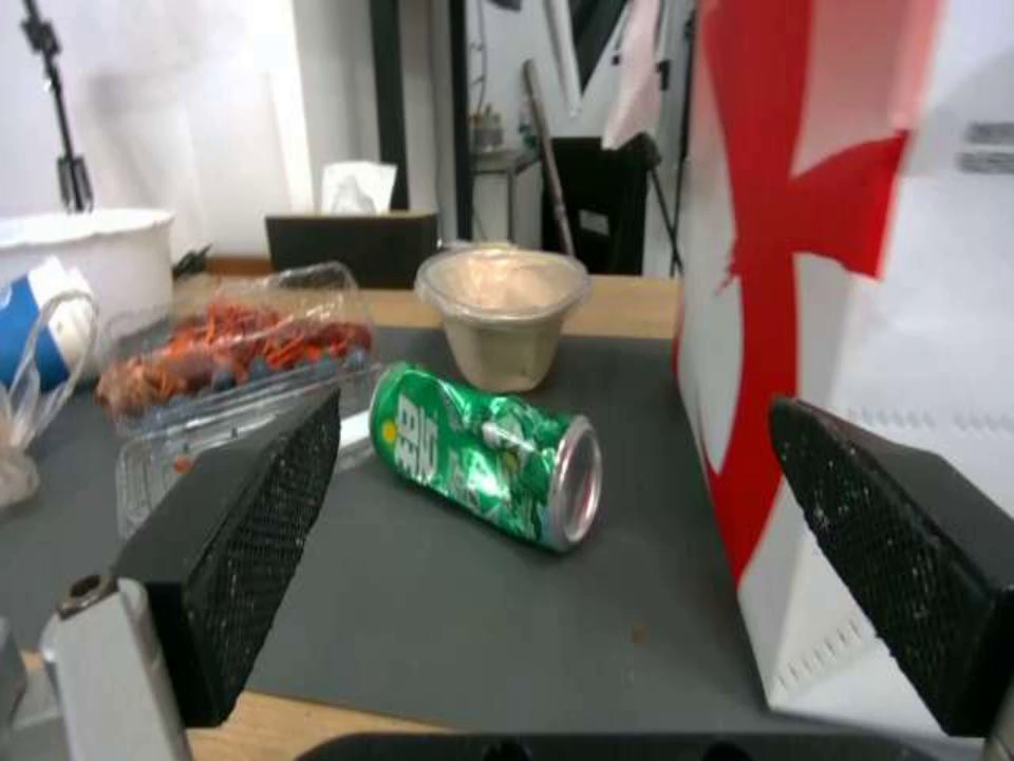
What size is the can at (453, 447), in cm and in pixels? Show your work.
Real span ≈ 16.1 cm
Edges: (370, 423), (600, 492)
Apparent span = √((600 − 370)² + (492 − 423)²) = 240 px
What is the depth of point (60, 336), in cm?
44.6
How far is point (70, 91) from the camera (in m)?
0.865
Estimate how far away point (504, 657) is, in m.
0.242
